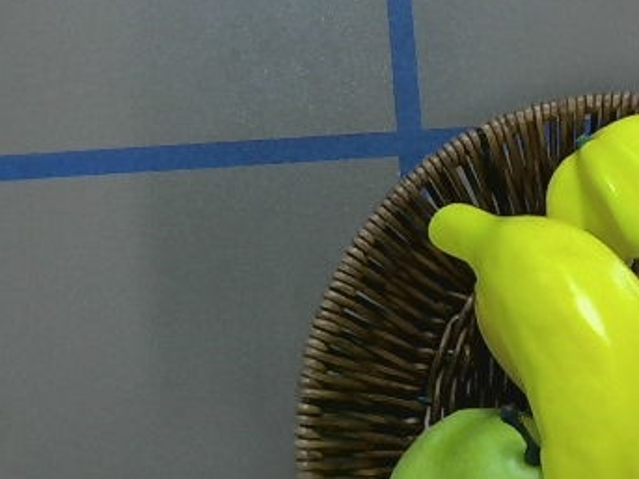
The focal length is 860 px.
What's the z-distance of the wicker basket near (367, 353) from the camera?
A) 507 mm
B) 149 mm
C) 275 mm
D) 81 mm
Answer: C
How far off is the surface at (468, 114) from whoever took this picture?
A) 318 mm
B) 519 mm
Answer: A
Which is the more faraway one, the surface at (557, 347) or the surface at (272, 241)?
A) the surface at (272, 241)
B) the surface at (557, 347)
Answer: A
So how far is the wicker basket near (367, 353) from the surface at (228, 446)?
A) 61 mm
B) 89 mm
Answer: A
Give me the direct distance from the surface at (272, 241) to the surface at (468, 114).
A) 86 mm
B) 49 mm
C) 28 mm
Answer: A
